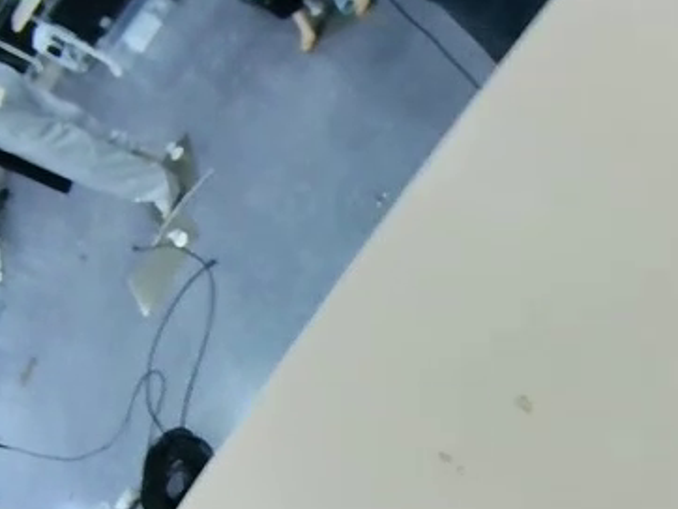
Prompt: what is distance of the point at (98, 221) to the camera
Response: roughly 250.1 centimetres

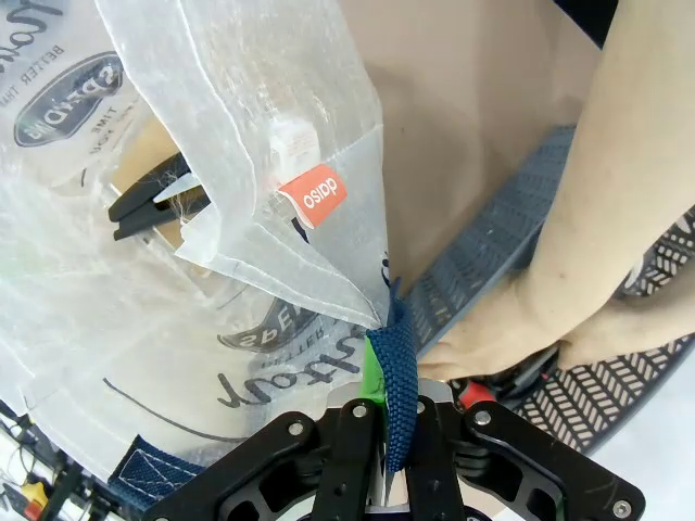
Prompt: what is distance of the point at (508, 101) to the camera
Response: roughly 31.5 centimetres

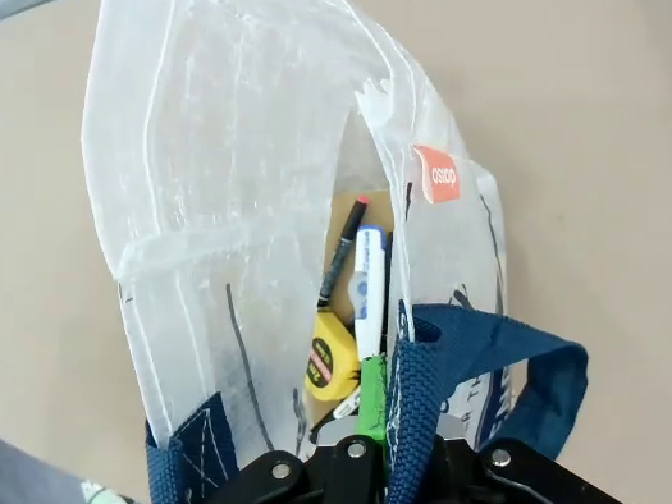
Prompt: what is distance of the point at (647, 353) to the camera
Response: roughly 31.0 centimetres

